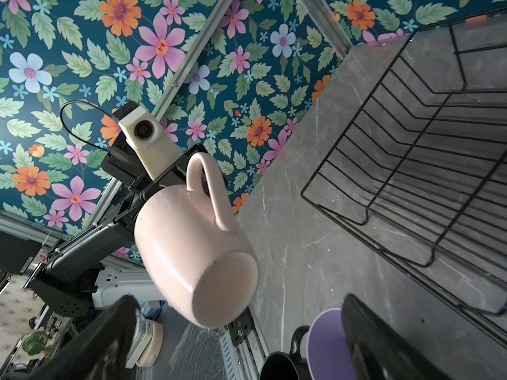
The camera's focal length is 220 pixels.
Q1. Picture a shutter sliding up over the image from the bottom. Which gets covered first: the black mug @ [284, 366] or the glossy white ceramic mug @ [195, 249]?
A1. The black mug

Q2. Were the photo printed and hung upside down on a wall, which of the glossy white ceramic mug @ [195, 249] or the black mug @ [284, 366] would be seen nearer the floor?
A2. The glossy white ceramic mug

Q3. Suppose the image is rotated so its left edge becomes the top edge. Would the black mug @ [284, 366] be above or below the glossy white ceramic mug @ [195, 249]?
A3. Below

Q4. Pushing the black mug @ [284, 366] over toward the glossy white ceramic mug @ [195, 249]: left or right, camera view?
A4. Left

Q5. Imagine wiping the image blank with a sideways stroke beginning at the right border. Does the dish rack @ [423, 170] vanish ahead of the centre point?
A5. Yes

